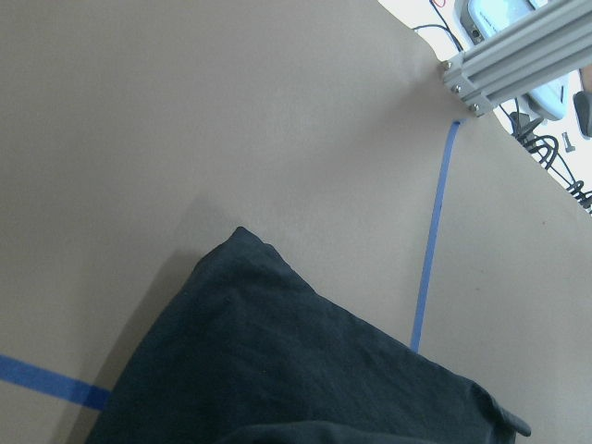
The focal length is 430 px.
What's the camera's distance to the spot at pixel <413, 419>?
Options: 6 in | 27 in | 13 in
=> 13 in
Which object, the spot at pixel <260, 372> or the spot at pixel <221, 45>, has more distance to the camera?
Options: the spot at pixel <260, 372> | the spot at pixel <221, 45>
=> the spot at pixel <221, 45>
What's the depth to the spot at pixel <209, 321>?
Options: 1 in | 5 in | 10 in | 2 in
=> 10 in
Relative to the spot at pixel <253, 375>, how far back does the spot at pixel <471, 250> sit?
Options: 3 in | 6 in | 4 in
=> 6 in
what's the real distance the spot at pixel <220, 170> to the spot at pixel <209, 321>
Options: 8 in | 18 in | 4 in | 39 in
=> 4 in
